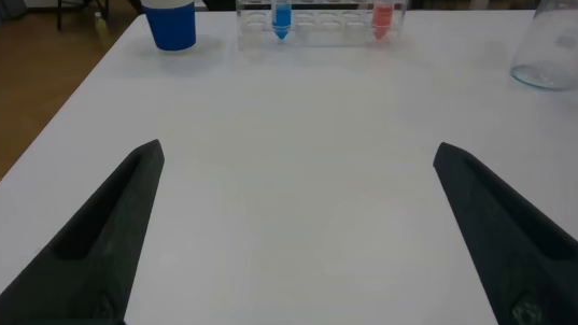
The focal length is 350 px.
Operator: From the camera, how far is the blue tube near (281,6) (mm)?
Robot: 485 mm.
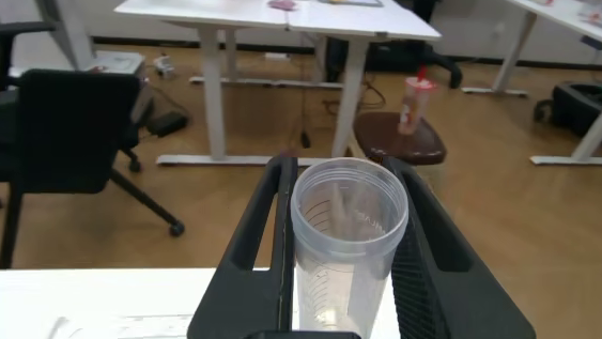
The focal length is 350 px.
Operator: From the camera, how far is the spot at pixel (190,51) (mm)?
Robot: 2843 mm.
